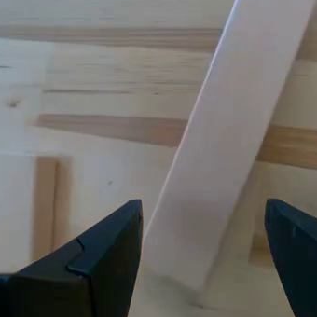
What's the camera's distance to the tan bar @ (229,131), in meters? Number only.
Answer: 0.117
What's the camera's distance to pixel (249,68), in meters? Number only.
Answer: 0.115
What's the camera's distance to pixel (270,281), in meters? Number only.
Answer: 0.123
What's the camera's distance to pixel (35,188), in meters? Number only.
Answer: 0.141
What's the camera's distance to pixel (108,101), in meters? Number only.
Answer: 0.148
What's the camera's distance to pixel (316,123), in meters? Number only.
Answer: 0.120
